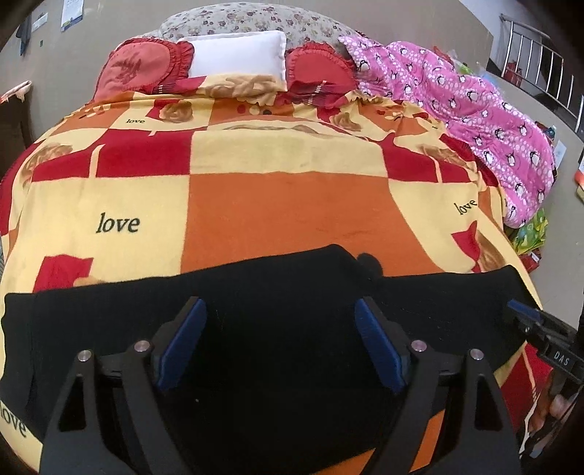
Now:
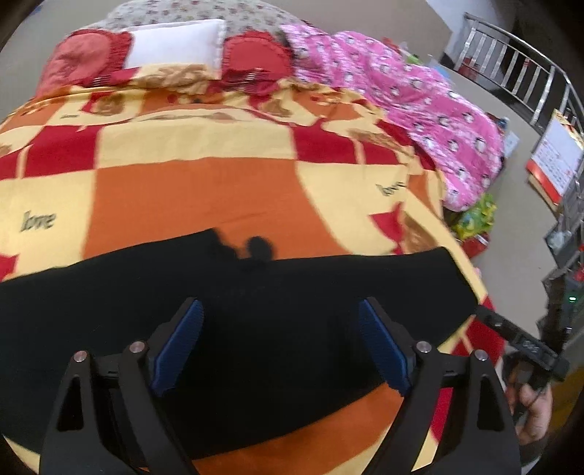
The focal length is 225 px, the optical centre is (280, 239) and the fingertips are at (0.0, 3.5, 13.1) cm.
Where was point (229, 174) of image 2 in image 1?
[331, 190]
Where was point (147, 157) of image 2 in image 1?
[249, 166]
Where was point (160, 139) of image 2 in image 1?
[262, 149]
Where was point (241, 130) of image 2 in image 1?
[339, 146]
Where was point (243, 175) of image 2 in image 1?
[346, 191]
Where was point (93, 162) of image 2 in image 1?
[185, 167]
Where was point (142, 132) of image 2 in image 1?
[240, 140]
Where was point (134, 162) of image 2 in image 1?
[234, 170]
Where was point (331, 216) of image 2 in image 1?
[422, 235]
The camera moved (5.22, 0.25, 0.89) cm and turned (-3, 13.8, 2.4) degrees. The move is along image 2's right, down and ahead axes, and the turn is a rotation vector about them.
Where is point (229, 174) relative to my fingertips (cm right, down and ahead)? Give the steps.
Same point in image 1: (331, 190)
Lens distortion: too large to triangulate
Estimated depth ≈ 23.2 cm
Right of the camera ≈ -5.5 cm
Down from the camera ≈ -6.9 cm
From the fingertips = (right, down, depth) − fingertips = (-5.5, -6.9, 23.2) − (0.0, 3.5, 13.1) = (-5.5, -10.4, 10.1) cm
Between the fingers? no
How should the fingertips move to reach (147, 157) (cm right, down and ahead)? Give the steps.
Same point in image 1: (249, 166)
Lens distortion: too large to triangulate
Estimated depth ≈ 19.8 cm
Right of the camera ≈ -14.1 cm
Down from the camera ≈ -8.7 cm
From the fingertips = (right, down, depth) − fingertips = (-14.1, -8.7, 19.8) − (0.0, 3.5, 13.1) = (-14.1, -12.2, 6.7) cm
Between the fingers? no
